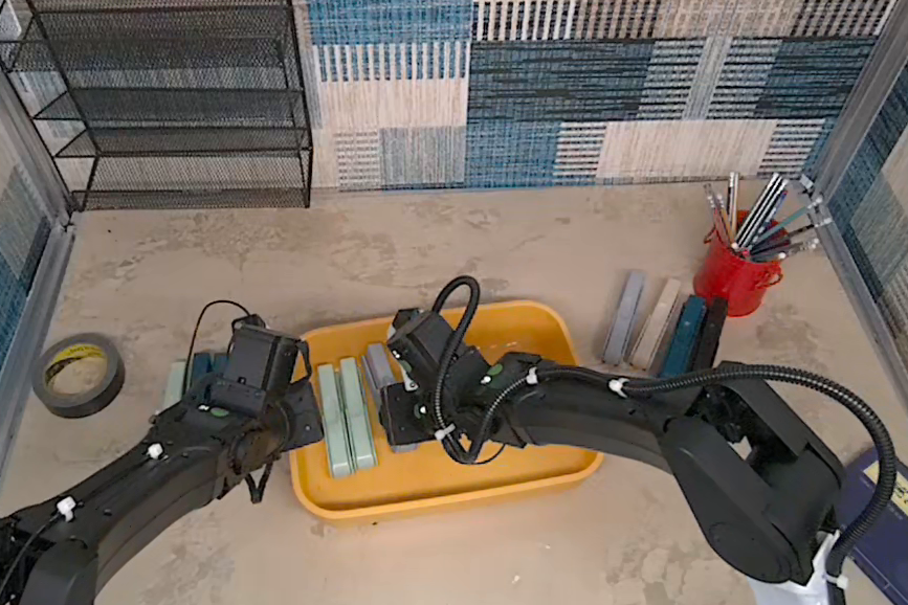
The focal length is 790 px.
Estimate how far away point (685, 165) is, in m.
1.251
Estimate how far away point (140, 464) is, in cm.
57.2
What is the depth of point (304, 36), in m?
1.061
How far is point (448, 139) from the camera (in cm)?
119.7
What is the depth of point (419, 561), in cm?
87.4
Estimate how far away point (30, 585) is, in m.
0.441
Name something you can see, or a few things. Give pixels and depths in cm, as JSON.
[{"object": "black yellow tape roll", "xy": [76, 378], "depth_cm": 103.1}, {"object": "black wire mesh shelf", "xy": [140, 89], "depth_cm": 111.0}]
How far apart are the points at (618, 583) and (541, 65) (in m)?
0.674
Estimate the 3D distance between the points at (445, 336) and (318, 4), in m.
0.504
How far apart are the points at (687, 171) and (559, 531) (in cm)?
63.8
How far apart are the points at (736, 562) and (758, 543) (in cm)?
3.9
